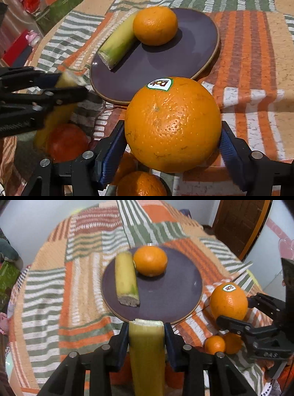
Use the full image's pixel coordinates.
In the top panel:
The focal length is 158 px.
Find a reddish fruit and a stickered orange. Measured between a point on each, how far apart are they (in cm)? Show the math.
Reddish fruit: pixel (67, 142), depth ~ 12.2 cm
Stickered orange: pixel (173, 124), depth ~ 8.5 cm
Offset in the image plane ~ 10.7 cm
Depth offset = 12.2 - 8.5 = 3.7 cm
Straight-line distance = sqrt(offset in the image plane**2 + depth offset**2) = sqrt(10.7**2 + 3.7**2) = 11.3 cm
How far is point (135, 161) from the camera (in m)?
0.12
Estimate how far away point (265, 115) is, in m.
0.13
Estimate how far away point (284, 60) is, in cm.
15.3
